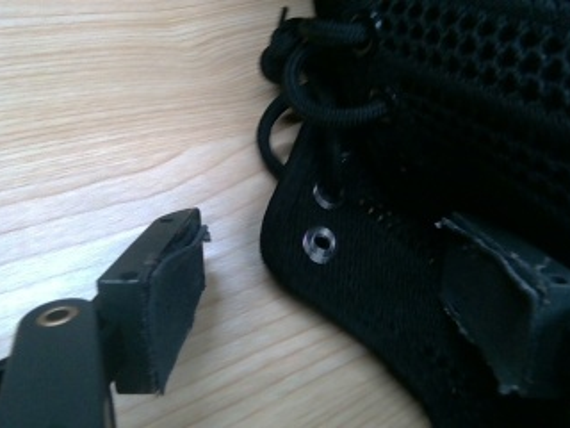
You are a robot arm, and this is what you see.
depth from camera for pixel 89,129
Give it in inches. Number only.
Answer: 5.0
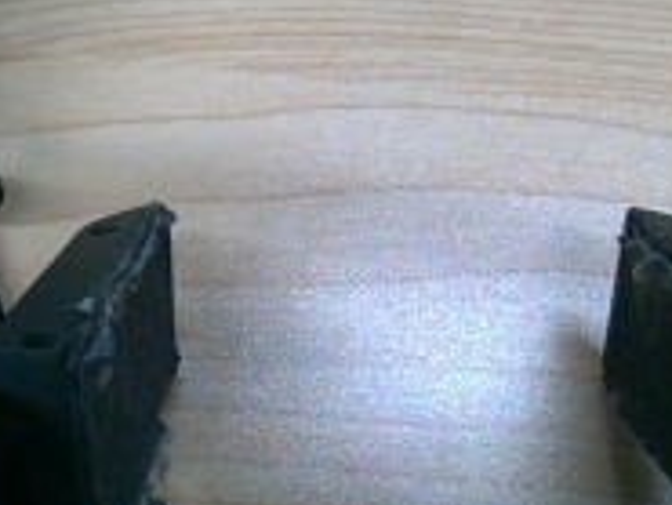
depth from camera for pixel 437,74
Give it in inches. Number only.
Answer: 5.3
